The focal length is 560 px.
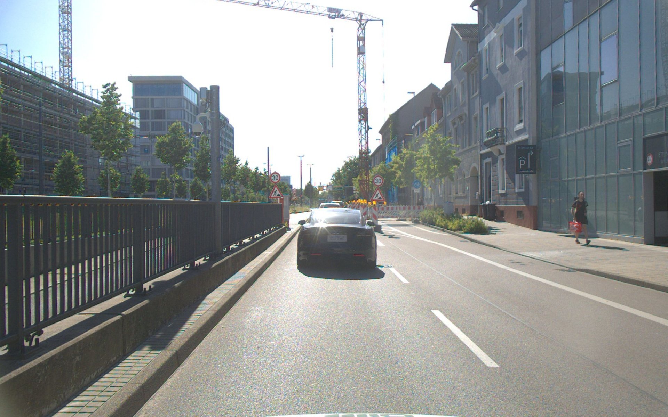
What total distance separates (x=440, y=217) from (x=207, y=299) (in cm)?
2898

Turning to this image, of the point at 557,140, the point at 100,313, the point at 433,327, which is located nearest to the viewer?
the point at 100,313

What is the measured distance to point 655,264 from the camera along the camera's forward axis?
45.9 feet

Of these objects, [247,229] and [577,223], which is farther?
[577,223]

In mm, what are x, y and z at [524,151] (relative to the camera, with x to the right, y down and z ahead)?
(9916, -2758, 30149)

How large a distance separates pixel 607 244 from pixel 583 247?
1.32 meters

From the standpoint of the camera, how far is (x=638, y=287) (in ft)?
37.7

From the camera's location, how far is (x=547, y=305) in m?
9.13

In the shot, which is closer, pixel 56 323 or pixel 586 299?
pixel 56 323

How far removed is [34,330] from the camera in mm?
3807

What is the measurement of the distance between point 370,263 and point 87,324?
29.3 ft

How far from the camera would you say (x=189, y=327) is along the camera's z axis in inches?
247

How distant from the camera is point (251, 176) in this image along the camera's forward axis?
63.1 m

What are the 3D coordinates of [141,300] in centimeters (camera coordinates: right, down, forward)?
(-206, 95, 585)

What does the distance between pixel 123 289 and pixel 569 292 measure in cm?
822

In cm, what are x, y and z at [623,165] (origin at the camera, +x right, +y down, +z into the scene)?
(1099, -147, 2174)

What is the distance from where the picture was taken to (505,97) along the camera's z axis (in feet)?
116

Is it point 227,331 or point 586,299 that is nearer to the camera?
point 227,331

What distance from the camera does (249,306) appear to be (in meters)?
8.47

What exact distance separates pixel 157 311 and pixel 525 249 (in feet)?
54.5

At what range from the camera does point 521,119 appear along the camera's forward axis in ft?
109

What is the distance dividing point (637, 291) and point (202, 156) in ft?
118

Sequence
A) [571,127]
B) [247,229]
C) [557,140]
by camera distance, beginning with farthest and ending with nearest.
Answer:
[557,140] → [571,127] → [247,229]
